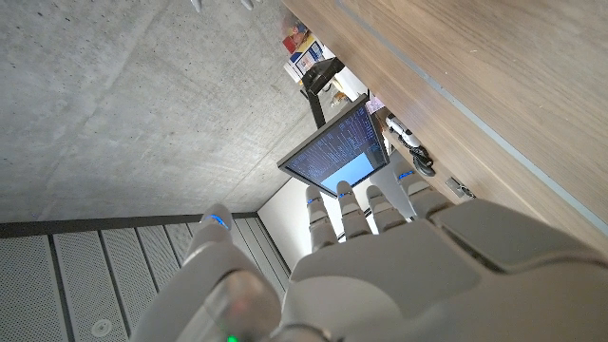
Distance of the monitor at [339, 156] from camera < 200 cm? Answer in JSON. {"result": true}
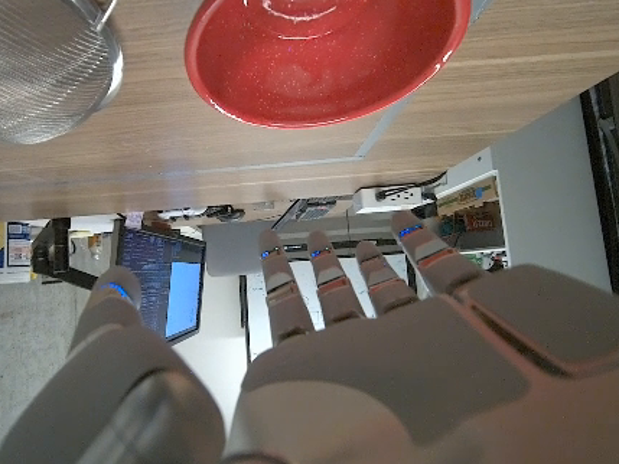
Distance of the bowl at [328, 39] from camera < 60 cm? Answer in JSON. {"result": true}
